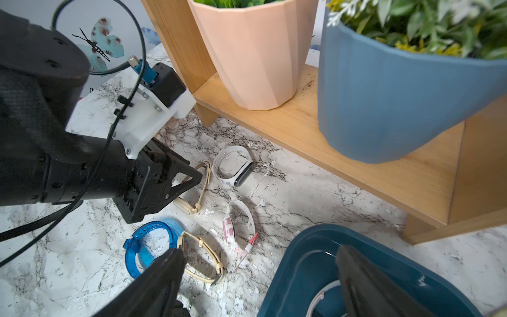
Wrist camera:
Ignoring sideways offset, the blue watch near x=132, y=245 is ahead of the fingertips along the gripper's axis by 4 inches.
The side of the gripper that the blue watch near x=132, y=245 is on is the left.
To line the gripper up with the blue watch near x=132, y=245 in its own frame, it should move 7 inches to the left and 5 inches down.
